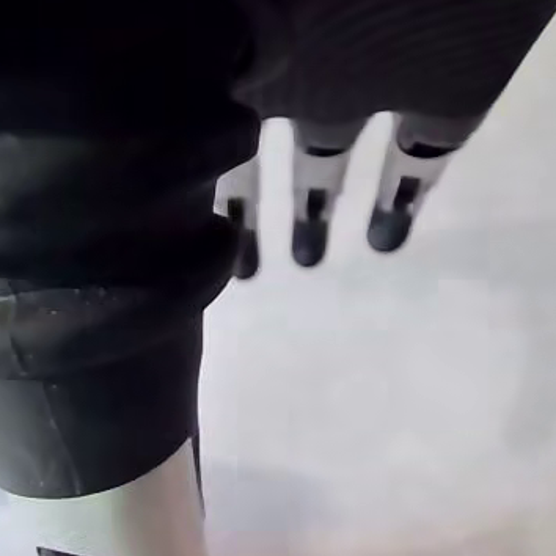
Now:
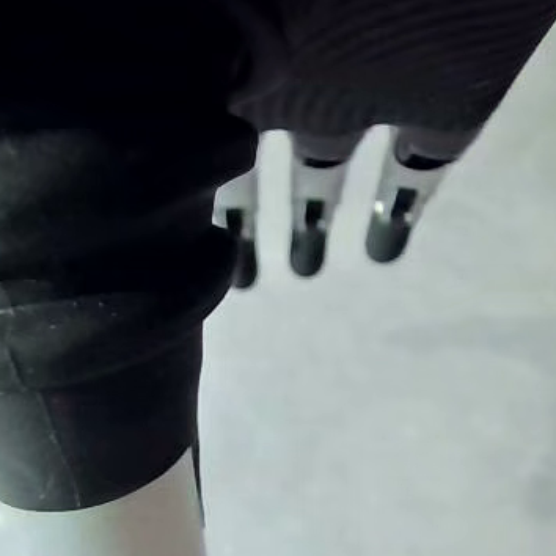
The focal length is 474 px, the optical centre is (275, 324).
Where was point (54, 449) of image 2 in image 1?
on the gripper
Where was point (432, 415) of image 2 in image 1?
[471, 208]
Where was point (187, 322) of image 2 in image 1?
on the gripper
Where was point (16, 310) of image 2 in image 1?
on the gripper
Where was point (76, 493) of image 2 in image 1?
on the gripper
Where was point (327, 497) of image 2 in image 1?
[342, 268]
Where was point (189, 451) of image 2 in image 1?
on the gripper
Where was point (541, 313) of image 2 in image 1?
out of view
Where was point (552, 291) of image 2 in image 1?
out of view
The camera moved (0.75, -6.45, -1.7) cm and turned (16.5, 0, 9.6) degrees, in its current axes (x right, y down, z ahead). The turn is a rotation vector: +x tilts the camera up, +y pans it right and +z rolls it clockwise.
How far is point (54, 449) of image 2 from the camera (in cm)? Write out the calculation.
In image 1: it moves with the camera, so can't triangulate
Depth by eye ≈ 6.7 cm
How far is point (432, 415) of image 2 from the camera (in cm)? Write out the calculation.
In image 1: (471, 208)
Lens distortion: small
Without the rotation = (471, 208) rotated by (-16.5, 0, -9.6) degrees = (454, 316)
Parallax in y = 316 - 415 = -99 px
Pixels from centre = 316 - 324 = -8 px
Depth = (focal length · move down - pixels from centre · move ahead) / parallax = (474 · (-6.45) - (-8) · (-1.7)) / (-99) = (-3057.3 - 13.6) / (-99) = -3070.9 / (-99) = 31.0 cm
